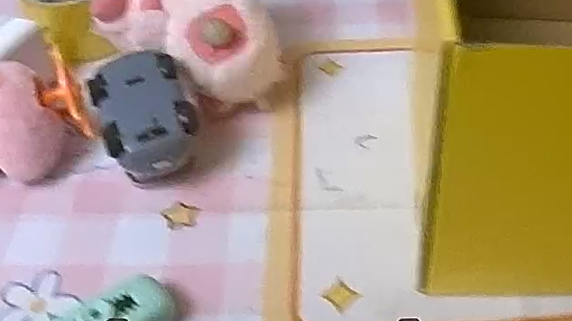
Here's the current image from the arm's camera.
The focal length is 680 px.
Looking at the gripper camera image, is the grey toy car narrower than 2.8 cm? Return a boolean. false
Identify the direction, left or right, in which the grey toy car must move to be horizontally centred in the picture. right
